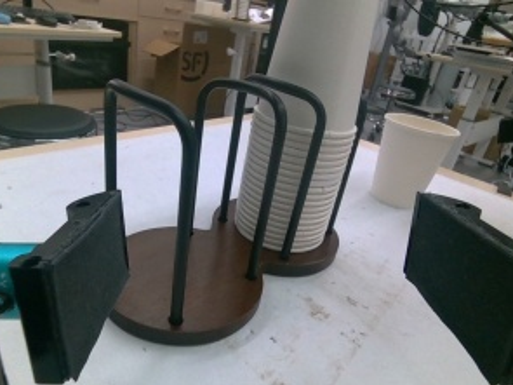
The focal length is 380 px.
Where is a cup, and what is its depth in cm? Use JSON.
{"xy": [418, 140], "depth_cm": 37.8}
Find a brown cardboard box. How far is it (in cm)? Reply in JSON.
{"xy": [193, 61], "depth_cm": 266.2}
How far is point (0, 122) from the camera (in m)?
1.064
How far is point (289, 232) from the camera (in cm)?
26.6
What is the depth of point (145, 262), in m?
0.251
